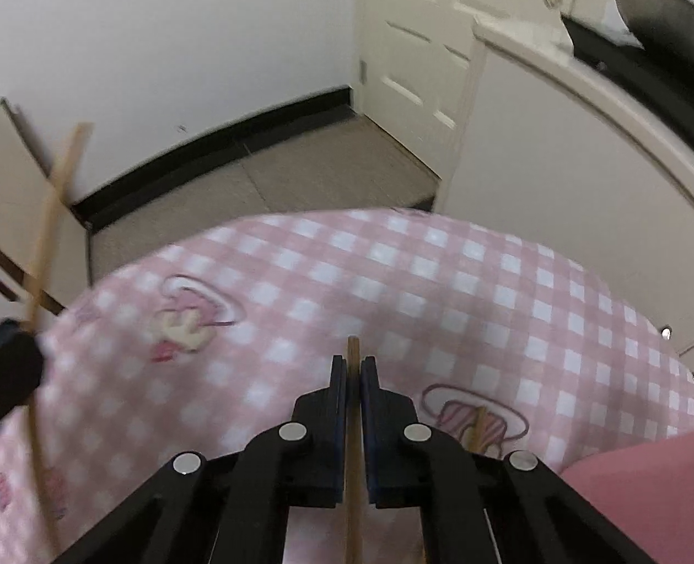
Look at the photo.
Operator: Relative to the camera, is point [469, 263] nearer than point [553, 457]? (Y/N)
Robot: N.
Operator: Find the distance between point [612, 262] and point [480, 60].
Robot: Best guess: 10.3 inches.
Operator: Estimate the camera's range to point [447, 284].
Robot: About 6.9 inches from the camera.
